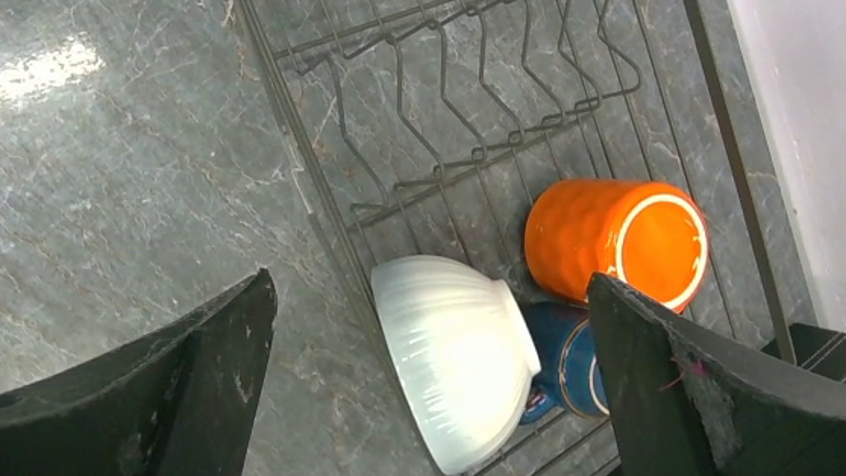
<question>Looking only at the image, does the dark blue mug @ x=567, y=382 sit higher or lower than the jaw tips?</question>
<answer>Lower</answer>
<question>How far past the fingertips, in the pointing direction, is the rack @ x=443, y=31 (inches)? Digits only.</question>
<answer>10.6</answer>
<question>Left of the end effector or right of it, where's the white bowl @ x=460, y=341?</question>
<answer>right</answer>
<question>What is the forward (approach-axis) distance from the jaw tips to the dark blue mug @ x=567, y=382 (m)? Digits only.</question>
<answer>0.065</answer>
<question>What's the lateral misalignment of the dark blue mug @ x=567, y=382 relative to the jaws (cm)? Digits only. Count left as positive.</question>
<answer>-7.8</answer>
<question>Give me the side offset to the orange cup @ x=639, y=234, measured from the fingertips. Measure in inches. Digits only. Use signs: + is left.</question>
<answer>-4.7</answer>
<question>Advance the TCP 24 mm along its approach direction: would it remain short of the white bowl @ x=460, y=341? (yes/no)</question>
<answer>Yes</answer>
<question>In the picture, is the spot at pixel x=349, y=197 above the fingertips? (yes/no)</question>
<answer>Yes</answer>
